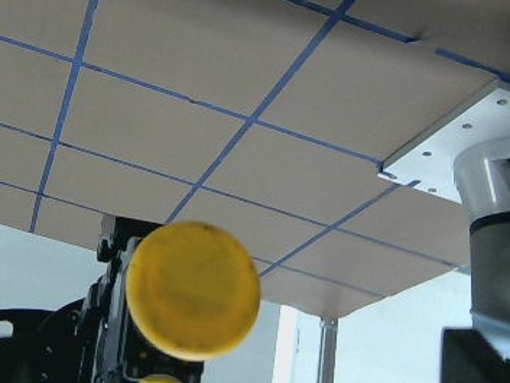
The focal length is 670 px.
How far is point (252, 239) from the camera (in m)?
1.234
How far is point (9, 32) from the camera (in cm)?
82.1
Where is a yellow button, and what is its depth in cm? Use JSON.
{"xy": [194, 281], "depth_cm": 17.8}
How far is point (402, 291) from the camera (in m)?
1.318
